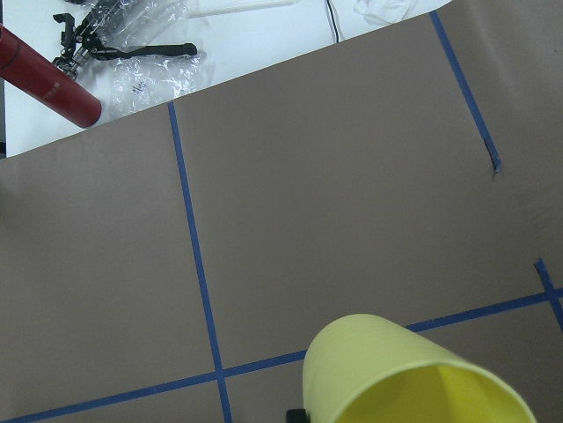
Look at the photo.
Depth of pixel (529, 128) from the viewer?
50.1cm
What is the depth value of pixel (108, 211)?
60.0cm
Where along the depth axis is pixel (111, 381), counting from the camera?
54.1cm
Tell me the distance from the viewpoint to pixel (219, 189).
57.1cm
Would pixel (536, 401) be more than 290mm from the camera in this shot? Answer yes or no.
yes
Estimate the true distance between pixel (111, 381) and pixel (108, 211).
23.3cm
